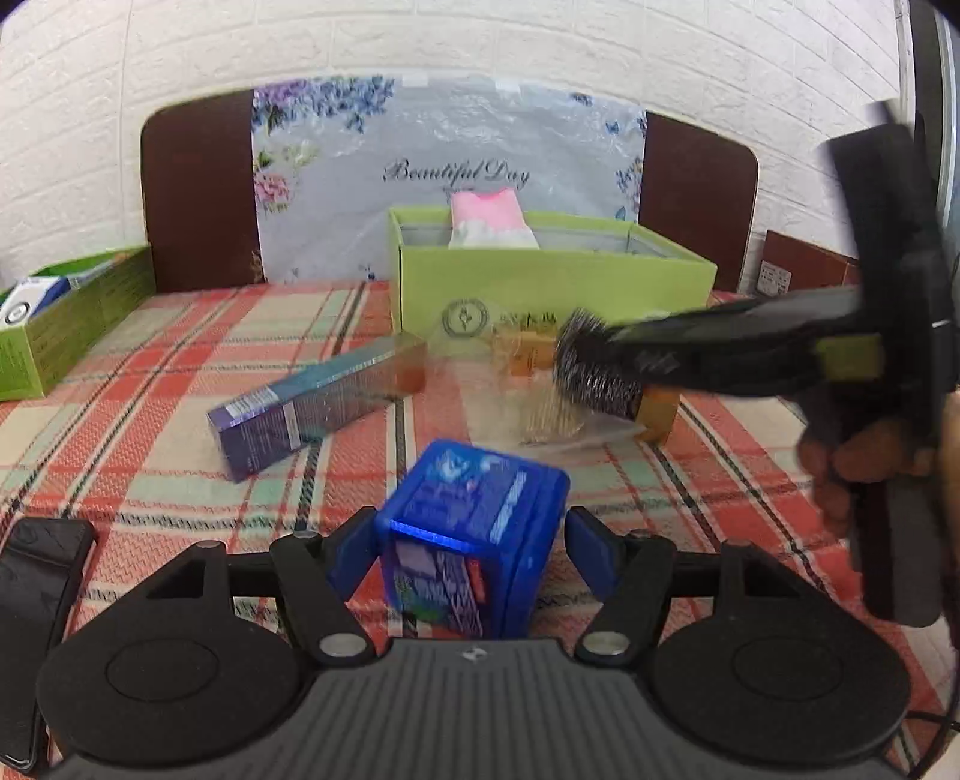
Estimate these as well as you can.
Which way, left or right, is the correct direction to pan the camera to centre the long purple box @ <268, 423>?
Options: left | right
left
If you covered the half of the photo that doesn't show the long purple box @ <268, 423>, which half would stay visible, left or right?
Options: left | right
left
